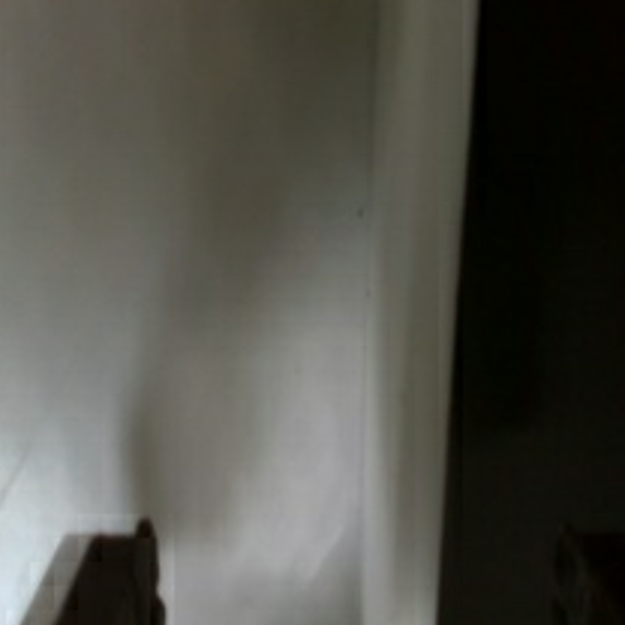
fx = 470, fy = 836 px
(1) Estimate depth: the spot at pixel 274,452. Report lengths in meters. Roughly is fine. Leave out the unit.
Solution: 0.09
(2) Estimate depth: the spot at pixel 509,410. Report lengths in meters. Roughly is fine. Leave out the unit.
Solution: 0.10
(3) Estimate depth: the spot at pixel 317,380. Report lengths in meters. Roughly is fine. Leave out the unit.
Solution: 0.09
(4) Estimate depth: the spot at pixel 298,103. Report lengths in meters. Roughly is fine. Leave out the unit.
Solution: 0.08
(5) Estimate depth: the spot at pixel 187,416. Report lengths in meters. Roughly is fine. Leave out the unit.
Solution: 0.09
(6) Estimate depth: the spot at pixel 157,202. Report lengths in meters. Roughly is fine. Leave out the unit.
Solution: 0.08
